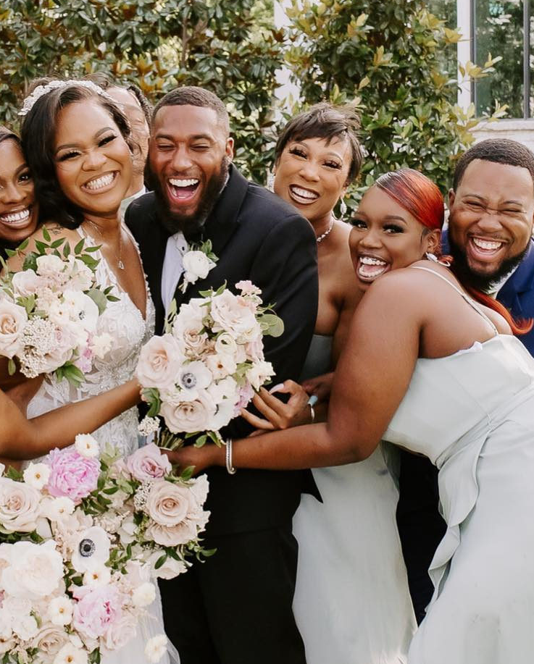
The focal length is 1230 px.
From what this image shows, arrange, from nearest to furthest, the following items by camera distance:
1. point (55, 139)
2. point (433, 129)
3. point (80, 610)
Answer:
point (80, 610) < point (55, 139) < point (433, 129)

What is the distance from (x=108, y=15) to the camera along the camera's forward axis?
7664 millimetres

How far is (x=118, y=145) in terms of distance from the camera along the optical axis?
382cm

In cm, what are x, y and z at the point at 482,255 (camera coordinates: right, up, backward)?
(68, 24, -398)

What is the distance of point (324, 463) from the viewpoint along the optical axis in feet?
12.2

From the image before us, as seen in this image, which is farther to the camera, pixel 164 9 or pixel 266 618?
pixel 164 9

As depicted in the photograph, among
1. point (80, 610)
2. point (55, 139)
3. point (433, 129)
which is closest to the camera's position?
point (80, 610)

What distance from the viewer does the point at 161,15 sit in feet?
25.4

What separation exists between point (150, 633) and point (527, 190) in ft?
5.96

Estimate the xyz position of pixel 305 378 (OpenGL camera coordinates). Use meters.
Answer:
(0.12, -0.15, -4.04)

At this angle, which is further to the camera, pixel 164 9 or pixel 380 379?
pixel 164 9

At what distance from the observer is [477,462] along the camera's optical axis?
11.7 ft

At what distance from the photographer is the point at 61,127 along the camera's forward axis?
12.4ft

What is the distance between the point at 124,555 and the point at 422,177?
1492 mm

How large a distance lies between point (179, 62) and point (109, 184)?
4.46 meters

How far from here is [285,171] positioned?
14.4 ft

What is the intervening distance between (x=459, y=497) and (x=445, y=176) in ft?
14.7

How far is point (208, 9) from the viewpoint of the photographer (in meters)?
7.76

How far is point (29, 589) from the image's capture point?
3.11 metres

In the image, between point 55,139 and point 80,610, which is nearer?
point 80,610

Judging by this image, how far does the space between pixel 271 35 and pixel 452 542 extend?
206 inches

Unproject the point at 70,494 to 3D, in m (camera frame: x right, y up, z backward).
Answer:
(-0.53, -0.44, -3.29)

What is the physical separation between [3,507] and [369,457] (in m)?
1.25
